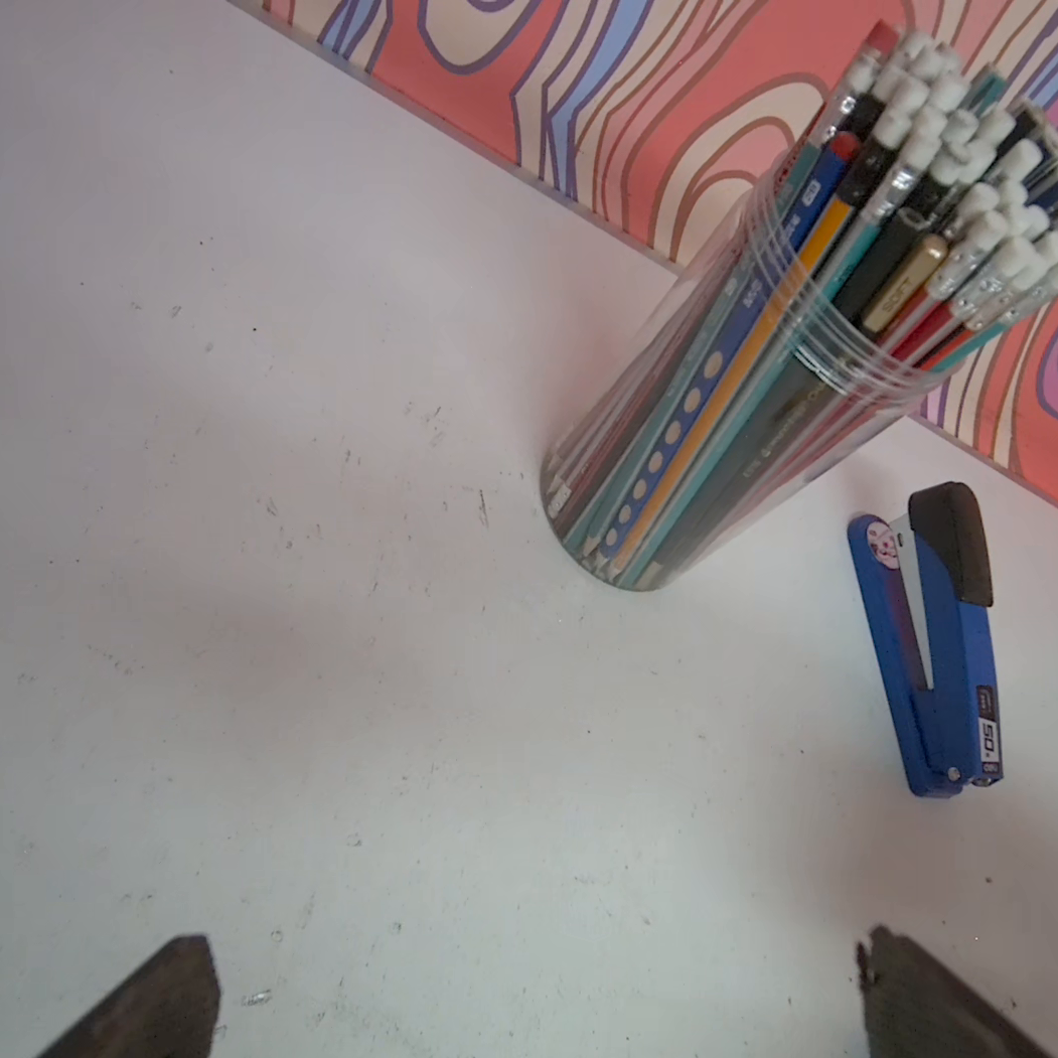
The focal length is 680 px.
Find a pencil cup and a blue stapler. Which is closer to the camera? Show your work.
Pencil cup: at (754, 388), depth ≈ 21.0 cm
Blue stapler: at (922, 564), depth ≈ 35.6 cm
Comparison: 21.0 < 35.6
Closer: pencil cup
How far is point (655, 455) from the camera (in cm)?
24.6
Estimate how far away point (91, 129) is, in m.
0.272
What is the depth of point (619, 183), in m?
0.412
